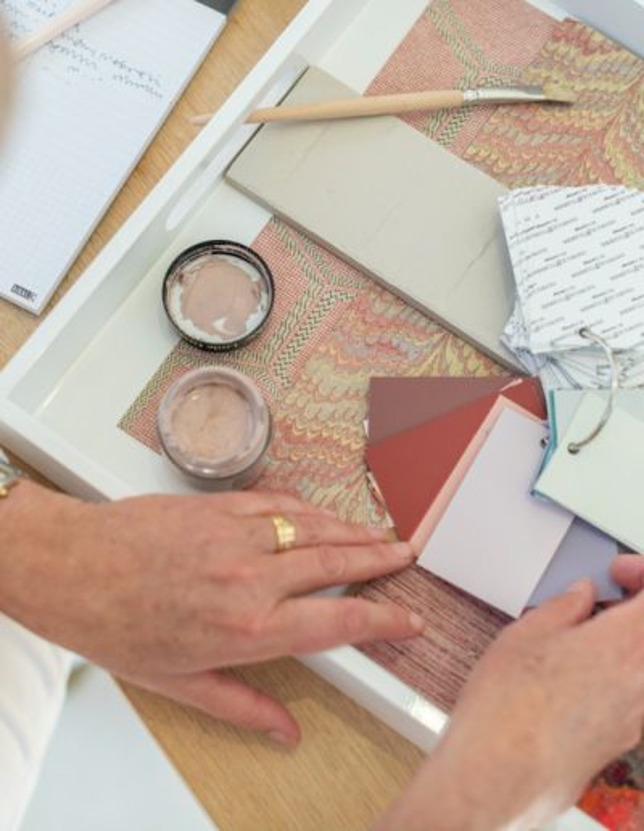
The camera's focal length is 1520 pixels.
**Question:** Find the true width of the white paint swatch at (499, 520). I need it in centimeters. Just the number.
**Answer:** 5.7

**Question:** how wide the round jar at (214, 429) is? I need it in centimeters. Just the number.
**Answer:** 6.1

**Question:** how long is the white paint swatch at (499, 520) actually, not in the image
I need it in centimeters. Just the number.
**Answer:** 9.0

